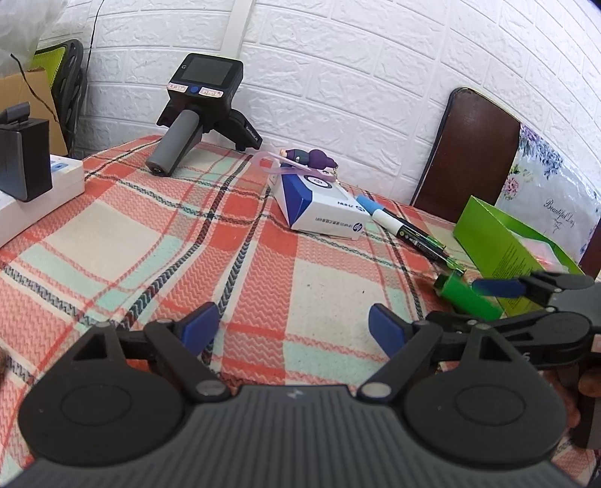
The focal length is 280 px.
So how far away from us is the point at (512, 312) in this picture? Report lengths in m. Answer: 0.228 m, roughly.
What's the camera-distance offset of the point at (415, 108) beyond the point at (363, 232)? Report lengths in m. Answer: The point at (415, 108) is 0.103 m farther back.
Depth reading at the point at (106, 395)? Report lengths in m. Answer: Approximately 0.050 m.
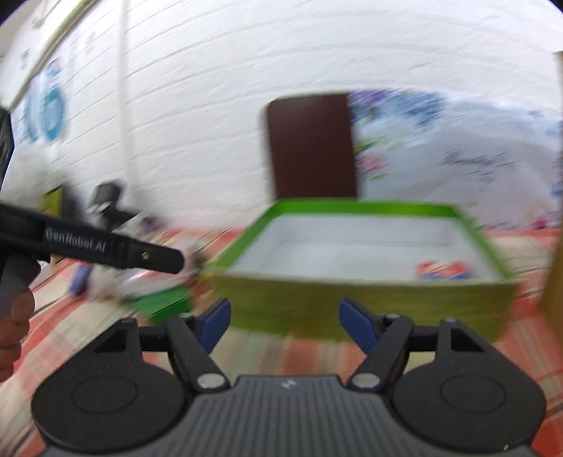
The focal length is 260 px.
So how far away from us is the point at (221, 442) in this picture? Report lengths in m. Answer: 0.037 m, roughly.
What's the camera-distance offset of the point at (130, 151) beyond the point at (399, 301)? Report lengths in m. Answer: The point at (130, 151) is 0.367 m farther back.
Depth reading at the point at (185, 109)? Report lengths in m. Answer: Approximately 0.477 m.
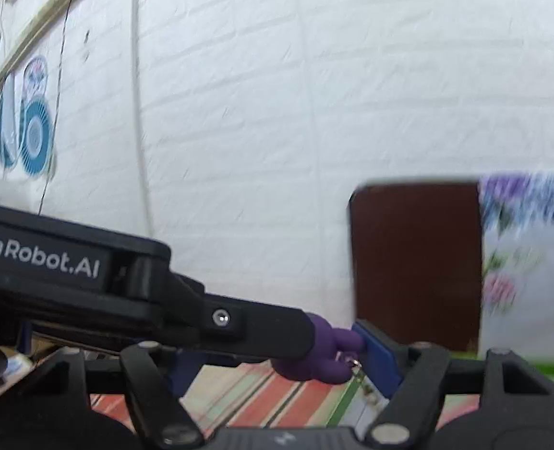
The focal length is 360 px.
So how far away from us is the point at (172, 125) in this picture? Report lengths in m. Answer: 0.571 m, roughly.
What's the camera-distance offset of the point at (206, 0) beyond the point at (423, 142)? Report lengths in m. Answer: The point at (206, 0) is 0.096 m farther back.
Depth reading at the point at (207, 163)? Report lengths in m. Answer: Approximately 0.552 m.
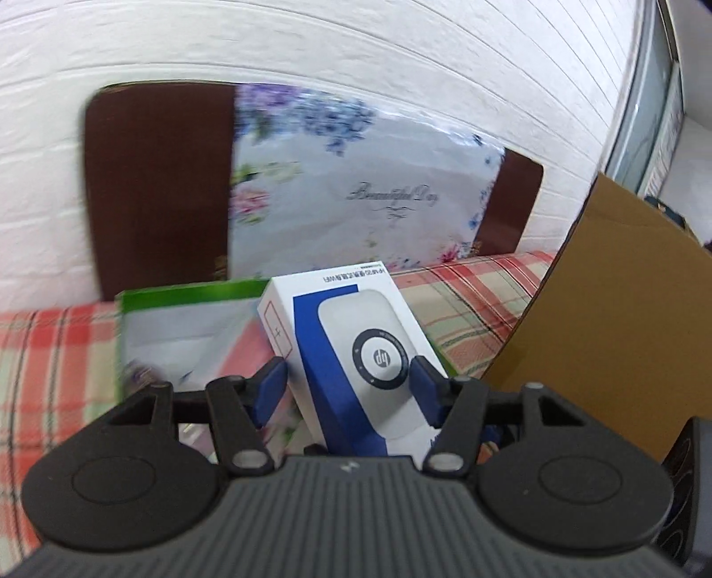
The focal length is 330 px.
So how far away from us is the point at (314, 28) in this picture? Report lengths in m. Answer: 0.288 m, roughly.
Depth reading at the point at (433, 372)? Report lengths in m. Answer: Approximately 0.123 m.
